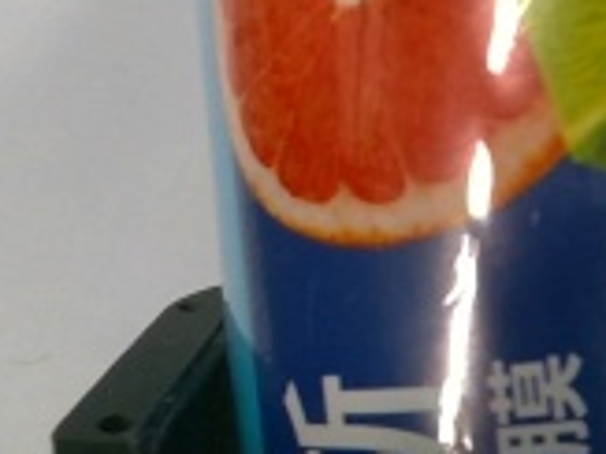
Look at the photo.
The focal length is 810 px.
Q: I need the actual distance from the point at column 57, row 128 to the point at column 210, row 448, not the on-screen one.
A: 6.8 cm
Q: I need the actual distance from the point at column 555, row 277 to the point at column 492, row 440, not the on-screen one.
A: 1.2 cm
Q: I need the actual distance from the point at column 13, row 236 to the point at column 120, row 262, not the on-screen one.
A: 1.9 cm
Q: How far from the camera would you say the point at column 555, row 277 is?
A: 5.1 cm
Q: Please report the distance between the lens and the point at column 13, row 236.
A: 13.4 cm
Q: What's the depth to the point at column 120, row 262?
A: 12.7 cm
